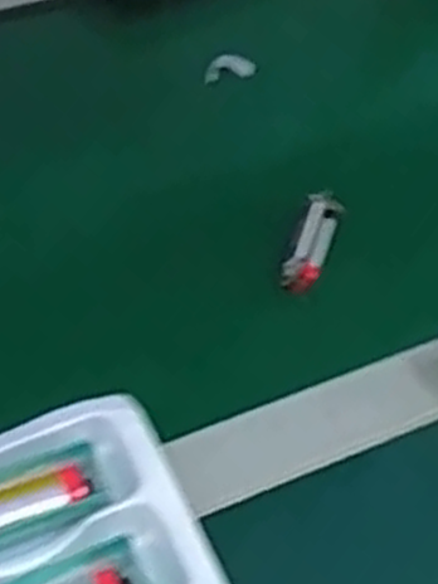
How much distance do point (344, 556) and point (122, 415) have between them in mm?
113

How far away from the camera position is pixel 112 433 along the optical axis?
0.45m

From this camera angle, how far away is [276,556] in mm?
433

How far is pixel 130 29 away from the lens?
0.78 meters

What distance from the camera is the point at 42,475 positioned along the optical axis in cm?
43.4

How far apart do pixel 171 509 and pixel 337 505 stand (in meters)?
0.07

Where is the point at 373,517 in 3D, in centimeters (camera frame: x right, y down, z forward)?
(6.7, 9.7, 43.7)

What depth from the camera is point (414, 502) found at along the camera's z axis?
0.44 m

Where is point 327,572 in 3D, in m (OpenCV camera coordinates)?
(0.046, 0.117, 0.428)

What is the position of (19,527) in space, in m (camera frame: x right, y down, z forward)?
(-0.081, 0.095, 0.420)

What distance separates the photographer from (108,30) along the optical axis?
766mm

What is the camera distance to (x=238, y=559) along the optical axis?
432 mm

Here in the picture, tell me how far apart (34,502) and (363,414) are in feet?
0.51

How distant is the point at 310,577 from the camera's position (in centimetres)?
42.8

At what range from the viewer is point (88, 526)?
42.2 centimetres

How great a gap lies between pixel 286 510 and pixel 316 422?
0.168 ft
